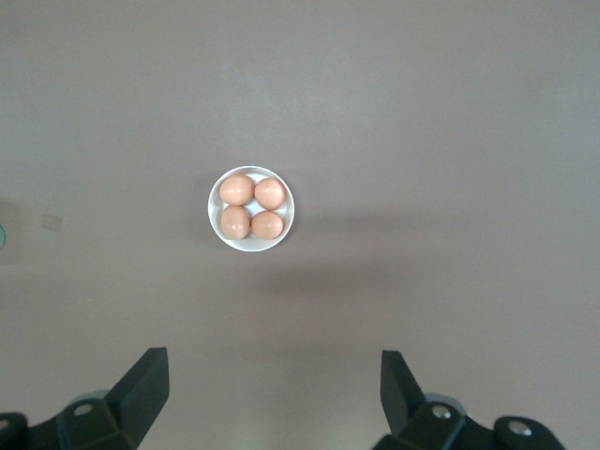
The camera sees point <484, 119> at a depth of 20.5in.
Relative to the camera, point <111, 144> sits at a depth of 20.9in.
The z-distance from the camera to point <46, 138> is 20.9in.
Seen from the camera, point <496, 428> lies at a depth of 3.8in.
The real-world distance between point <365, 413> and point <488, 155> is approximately 18.2in.
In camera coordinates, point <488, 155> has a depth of 20.8in.
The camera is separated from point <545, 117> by 20.4in.
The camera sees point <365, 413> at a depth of 24.1in.
